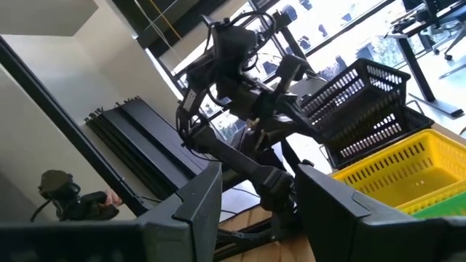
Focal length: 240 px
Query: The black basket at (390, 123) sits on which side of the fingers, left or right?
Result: Right.
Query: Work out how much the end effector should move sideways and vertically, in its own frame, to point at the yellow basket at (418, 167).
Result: 10.0 inches right / 4.5 inches down.
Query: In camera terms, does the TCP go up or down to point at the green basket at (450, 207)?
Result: Down.
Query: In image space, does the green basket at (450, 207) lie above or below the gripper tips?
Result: Below.
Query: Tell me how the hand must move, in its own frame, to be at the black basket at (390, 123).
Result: 11.0 inches right / 3.4 inches down / 13.0 inches forward.
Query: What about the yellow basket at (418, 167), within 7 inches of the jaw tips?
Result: Nope.
